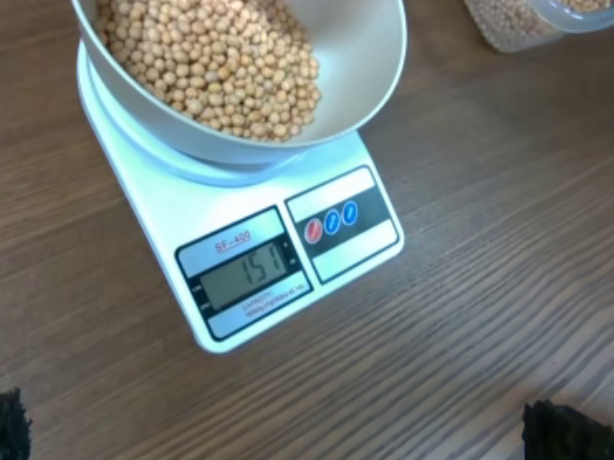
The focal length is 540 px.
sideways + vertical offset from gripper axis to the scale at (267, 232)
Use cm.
To center the scale at (267, 232) on the tool axis, the gripper moves 1.2 cm to the left and 6.1 cm down.
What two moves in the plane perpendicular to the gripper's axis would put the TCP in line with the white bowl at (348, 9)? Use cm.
The gripper should go 3.4 cm to the right and 5.4 cm up.
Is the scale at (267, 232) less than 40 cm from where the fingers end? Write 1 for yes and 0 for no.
1
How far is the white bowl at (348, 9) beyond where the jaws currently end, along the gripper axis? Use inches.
The white bowl at (348, 9) is 10.3 in ahead.
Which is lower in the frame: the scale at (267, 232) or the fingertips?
In the frame, the fingertips appear lower than the scale at (267, 232).
